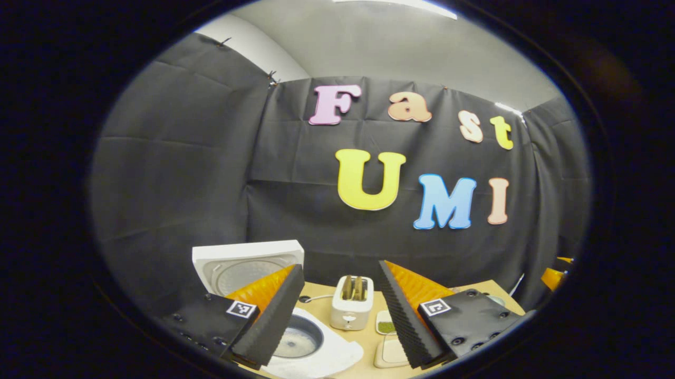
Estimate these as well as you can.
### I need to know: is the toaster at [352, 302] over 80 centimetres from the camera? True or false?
False

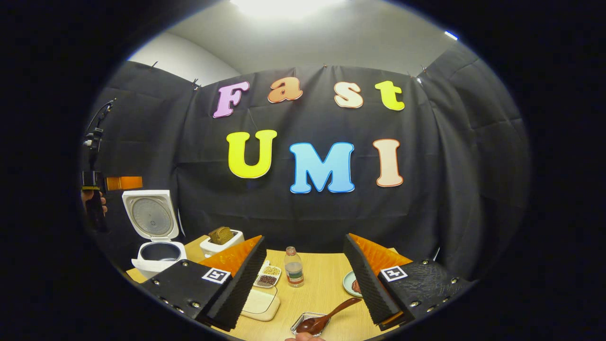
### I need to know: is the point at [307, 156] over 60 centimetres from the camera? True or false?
True

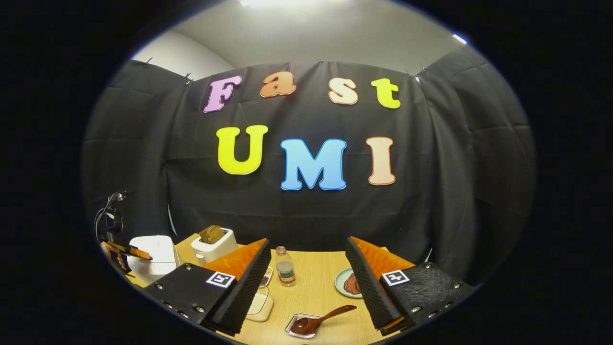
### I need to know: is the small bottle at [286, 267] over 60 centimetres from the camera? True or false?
False

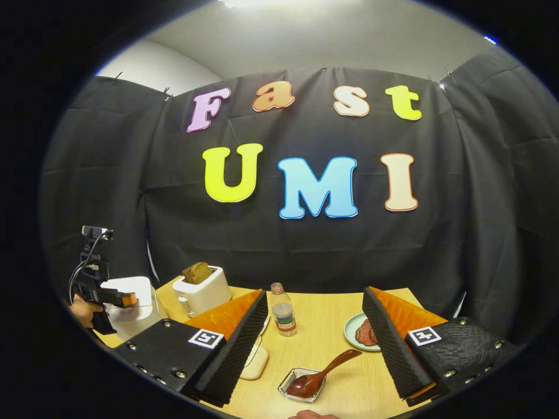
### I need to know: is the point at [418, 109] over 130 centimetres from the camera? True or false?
False

